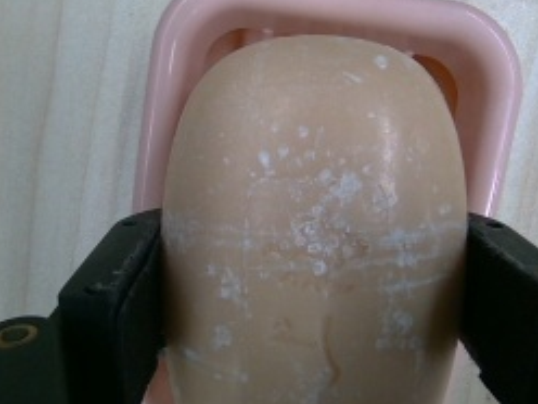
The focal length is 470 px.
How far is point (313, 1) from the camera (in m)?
0.102
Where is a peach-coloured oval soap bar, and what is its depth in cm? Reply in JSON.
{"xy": [313, 203], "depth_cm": 7.2}
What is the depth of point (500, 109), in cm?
10.3
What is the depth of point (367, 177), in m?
0.072
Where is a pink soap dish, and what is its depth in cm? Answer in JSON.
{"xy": [239, 7], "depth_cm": 10.2}
